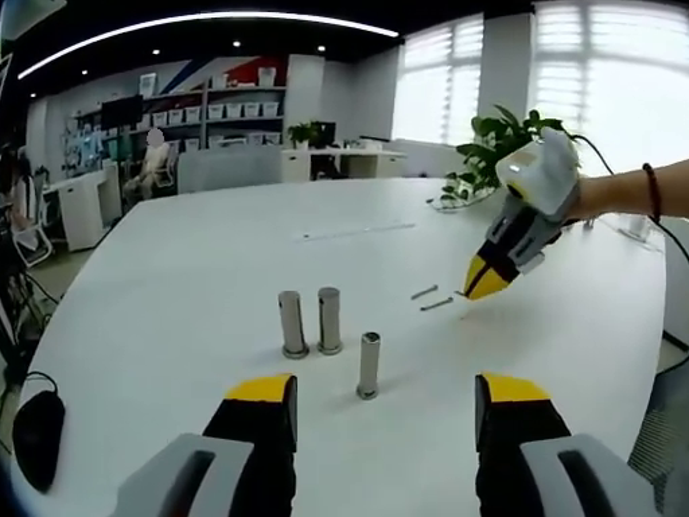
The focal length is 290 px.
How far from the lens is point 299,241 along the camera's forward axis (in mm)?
533

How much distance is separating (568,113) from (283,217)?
255.4 cm

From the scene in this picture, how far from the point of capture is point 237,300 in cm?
34.4

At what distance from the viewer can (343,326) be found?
1.014 ft

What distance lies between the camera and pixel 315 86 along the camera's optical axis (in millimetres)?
4704

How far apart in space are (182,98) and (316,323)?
17.730 ft

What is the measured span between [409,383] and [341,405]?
0.215 feet

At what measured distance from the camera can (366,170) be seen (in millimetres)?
3488

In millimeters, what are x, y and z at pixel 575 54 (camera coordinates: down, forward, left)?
(-1826, 1371, -1949)

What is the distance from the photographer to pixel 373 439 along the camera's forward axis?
18.1 centimetres

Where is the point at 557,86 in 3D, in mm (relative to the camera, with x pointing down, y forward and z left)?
(-1561, 1662, -1851)

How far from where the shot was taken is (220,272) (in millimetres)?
410

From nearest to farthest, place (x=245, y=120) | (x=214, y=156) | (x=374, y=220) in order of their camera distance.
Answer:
(x=374, y=220) → (x=214, y=156) → (x=245, y=120)

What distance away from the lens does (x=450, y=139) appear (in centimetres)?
309.7

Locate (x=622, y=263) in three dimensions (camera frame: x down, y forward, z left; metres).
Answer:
(0.017, 0.486, -0.731)

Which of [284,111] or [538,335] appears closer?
[538,335]

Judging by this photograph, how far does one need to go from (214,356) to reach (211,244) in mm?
308

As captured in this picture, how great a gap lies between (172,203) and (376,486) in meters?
0.94

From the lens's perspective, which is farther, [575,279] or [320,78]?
[320,78]

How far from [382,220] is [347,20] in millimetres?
3884

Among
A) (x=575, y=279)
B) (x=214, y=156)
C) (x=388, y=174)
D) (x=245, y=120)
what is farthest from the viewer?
(x=245, y=120)

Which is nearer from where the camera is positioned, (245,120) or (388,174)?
(388,174)

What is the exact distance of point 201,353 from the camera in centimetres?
25.4
